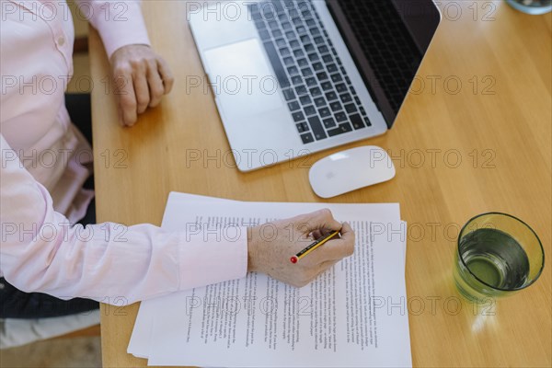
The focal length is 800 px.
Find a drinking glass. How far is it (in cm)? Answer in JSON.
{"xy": [497, 257], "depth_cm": 97.0}
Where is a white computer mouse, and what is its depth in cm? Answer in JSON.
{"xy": [350, 170], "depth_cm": 103.5}
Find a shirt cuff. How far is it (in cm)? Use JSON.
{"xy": [212, 257], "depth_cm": 95.8}
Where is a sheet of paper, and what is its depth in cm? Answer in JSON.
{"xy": [292, 309], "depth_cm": 95.1}
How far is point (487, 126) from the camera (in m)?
1.088
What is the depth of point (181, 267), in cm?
95.1
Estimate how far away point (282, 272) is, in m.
0.955
